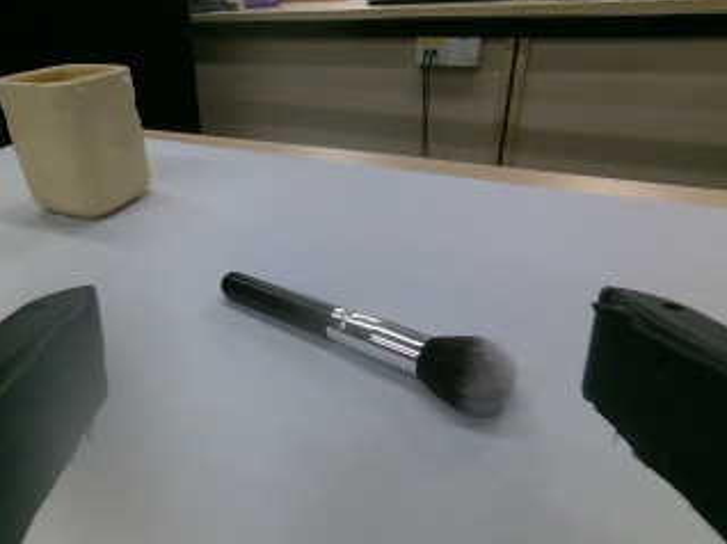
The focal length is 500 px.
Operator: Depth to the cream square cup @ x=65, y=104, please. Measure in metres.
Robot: ~0.356 metres
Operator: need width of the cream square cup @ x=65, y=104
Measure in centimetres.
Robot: ~9.7 centimetres
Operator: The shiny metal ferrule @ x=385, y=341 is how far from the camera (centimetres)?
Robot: ~23.3 centimetres
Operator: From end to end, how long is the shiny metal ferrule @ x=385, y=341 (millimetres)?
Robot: ~45 millimetres
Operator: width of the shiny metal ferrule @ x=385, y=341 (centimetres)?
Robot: ~1.7 centimetres
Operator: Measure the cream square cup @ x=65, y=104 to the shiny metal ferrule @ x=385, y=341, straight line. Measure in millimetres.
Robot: ~286 millimetres
